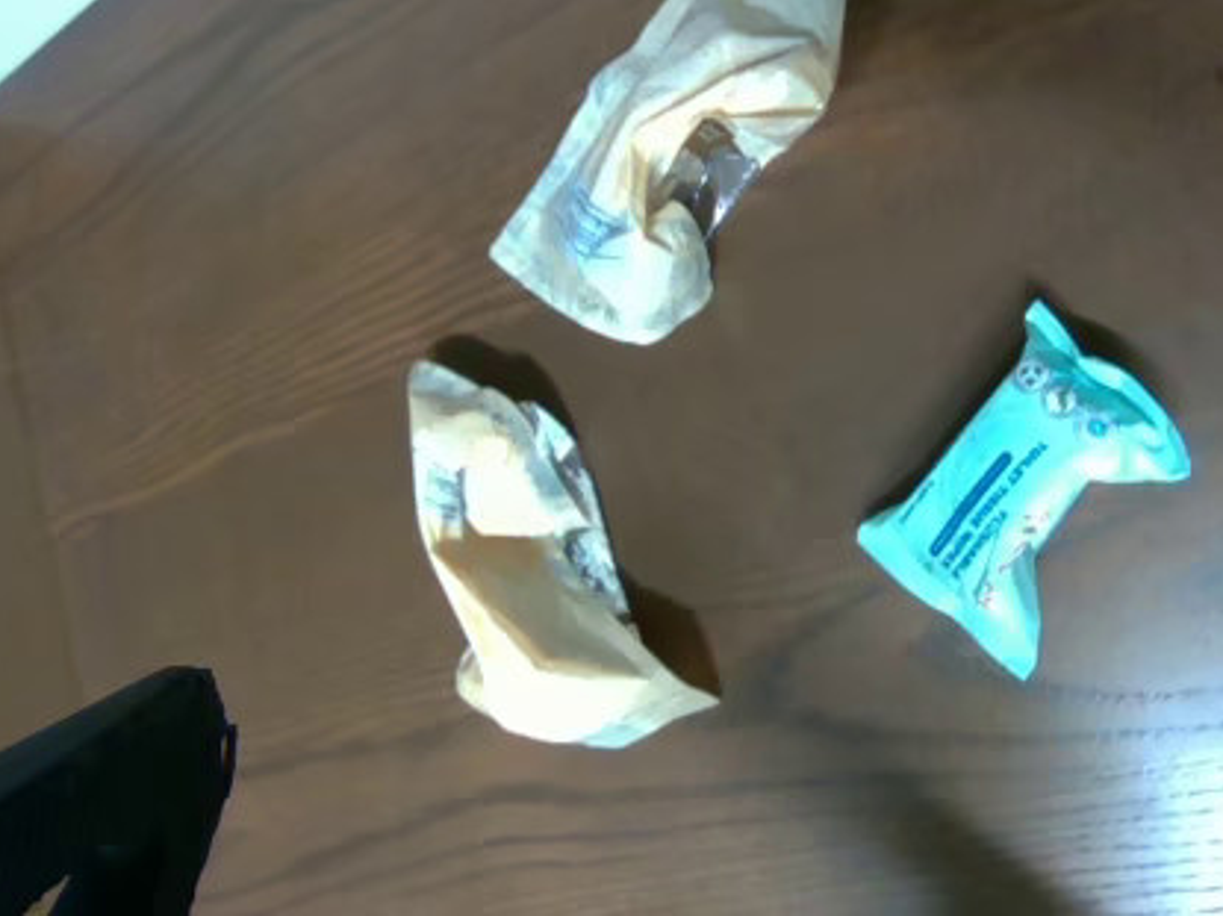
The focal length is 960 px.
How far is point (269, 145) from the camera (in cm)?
59.3
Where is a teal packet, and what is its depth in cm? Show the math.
Location: (1068, 431)
Edge pixels: (936, 608), (1123, 373)
Apparent span = sqrt((1123 - 936)**2 + (608 - 373)**2) = 300 px
Physical span ~ 11.2 cm
Depth = focal length * physical span / apparent span = 960 * 11.2 / 300 = 35.8 cm
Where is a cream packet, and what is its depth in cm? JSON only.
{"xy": [702, 104], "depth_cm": 39.9}
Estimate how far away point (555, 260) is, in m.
0.467
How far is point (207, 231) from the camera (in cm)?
61.7
